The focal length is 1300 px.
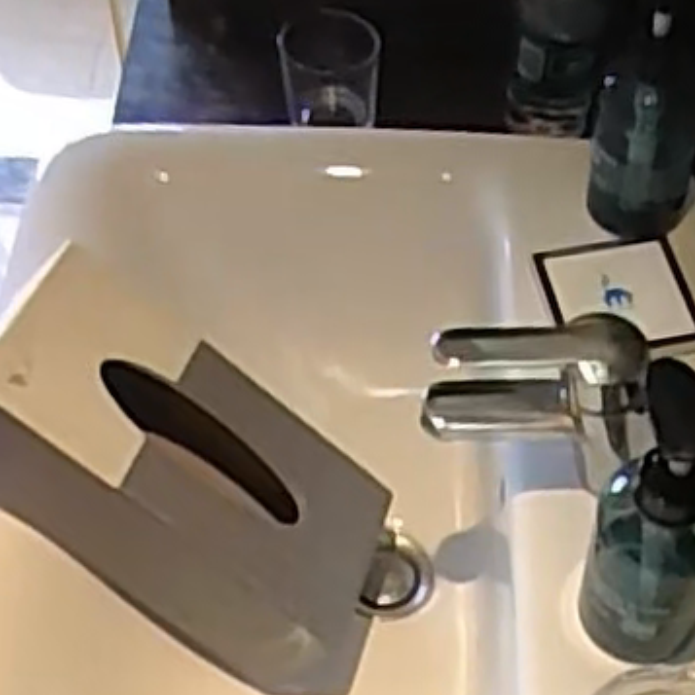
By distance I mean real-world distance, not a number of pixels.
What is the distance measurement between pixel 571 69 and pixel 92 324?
43.0 centimetres

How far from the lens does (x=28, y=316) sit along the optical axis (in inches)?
27.01

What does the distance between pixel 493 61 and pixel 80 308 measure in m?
0.661

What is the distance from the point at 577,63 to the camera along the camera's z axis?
94.1cm

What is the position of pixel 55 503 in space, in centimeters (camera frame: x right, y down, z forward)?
(-15.0, 8.1, 69.3)

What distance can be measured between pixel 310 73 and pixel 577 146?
0.801 feet

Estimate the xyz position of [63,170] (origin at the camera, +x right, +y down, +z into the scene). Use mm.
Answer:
(-192, -121, 921)

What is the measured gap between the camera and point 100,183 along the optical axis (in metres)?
0.907

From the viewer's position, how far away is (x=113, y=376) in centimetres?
70.9

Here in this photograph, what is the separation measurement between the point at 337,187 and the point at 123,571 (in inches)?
12.53

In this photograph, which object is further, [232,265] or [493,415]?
[232,265]

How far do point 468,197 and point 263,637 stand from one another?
33.7 centimetres

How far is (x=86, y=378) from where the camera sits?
70.0 centimetres

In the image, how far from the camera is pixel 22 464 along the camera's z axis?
68.2 centimetres

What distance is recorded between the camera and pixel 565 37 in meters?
0.930

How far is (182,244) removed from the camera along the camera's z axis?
892 millimetres

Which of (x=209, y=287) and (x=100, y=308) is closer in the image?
(x=100, y=308)

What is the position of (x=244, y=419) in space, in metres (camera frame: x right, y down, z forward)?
(-0.058, 0.042, 0.758)

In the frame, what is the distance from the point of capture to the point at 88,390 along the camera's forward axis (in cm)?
69.9

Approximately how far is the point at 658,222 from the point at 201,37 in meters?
0.460
